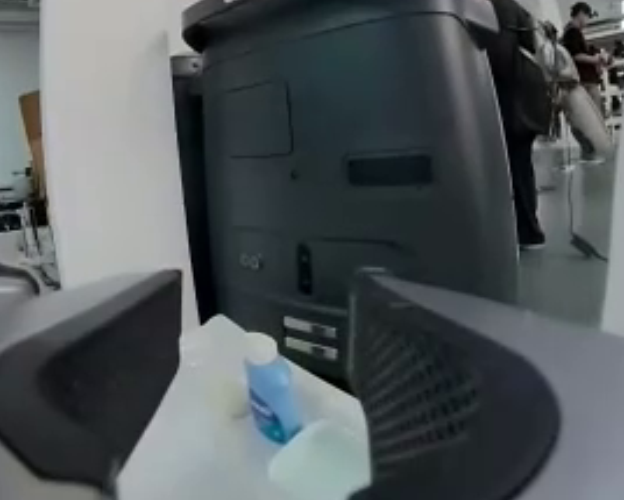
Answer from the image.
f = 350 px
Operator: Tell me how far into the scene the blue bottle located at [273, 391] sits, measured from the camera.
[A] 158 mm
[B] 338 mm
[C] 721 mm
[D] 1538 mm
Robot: B
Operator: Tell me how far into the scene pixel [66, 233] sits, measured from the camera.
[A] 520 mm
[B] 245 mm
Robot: A
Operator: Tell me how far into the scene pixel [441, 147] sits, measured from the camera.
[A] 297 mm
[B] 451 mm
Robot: B
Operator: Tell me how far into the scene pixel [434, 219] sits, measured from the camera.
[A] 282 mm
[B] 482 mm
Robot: B
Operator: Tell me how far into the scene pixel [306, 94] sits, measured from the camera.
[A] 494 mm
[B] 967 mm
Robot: A
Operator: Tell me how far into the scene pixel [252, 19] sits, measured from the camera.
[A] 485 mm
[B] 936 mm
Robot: A
